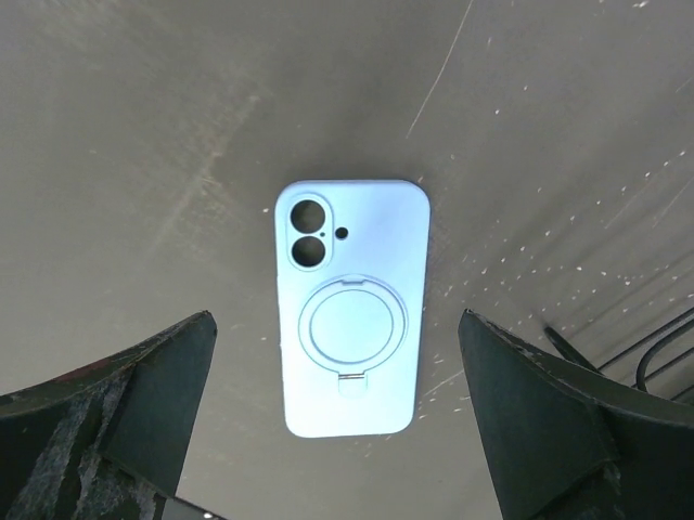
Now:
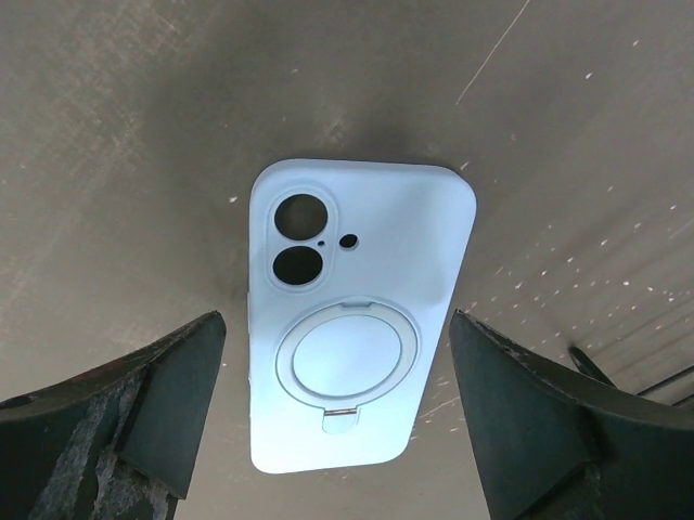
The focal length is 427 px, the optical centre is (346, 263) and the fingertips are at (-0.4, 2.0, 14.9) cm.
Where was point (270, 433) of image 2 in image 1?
[299, 395]
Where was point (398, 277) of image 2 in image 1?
[381, 259]
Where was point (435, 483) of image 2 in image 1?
[451, 470]
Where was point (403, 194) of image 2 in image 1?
[375, 198]
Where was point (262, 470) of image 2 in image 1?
[297, 434]
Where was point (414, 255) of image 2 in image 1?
[390, 242]
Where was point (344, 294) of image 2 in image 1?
[342, 272]
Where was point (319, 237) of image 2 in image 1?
[321, 230]
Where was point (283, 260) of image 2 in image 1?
[298, 247]
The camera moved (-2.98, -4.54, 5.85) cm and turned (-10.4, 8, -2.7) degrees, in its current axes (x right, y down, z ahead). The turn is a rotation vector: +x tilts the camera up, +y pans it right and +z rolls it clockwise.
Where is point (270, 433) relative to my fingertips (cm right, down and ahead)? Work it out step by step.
In image 1: (299, 395)
Lens distortion: small
Without the rotation = (299, 395) rotated by (10.4, -8, 2.7) degrees = (236, 312)
Parallax in y = 312 - 433 = -121 px
Pixels from centre = 312 - 263 = 49 px
Depth = (focal length * move down - pixels from centre * move ahead) / parallax = (427 * (-4.54) - 49 * 5.85) / (-121) = (-1938.58 - 286.65) / (-121) = -2225.23 / (-121) = 18.4 cm
Right of the camera = (x - centre x) * depth / focal length = (270 - 346) * 18.4 / 427 = -3.3 cm
Down from the camera = (y - centre y) * depth / focal length = (433 - 263) * 18.4 / 427 = 7.3 cm
Offset = (right, down, depth) - fingertips = (-3.3, 7.3, 18.4) - (-0.4, 2.0, 14.9) = (-2.9, 5.3, 3.5) cm
Between the fingers? no
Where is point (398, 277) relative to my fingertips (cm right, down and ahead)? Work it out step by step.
In image 1: (381, 259)
Lens distortion: small
Without the rotation = (381, 259) rotated by (10.4, -8, 2.7) degrees = (323, 181)
Parallax in y = 181 - 277 = -96 px
Pixels from centre = 181 - 263 = -82 px
Depth = (focal length * move down - pixels from centre * move ahead) / parallax = (427 * (-4.54) - (-82) * 5.85) / (-96) = (-1938.58 - (-479.7)) / (-96) = -1458.88 / (-96) = 15.2 cm
Right of the camera = (x - centre x) * depth / focal length = (398 - 346) * 15.2 / 427 = 1.9 cm
Down from the camera = (y - centre y) * depth / focal length = (277 - 263) * 15.2 / 427 = 0.5 cm
Offset = (right, down, depth) - fingertips = (1.9, 0.5, 15.2) - (-0.4, 2.0, 14.9) = (2.3, -1.5, 0.3) cm
Between the fingers? maybe
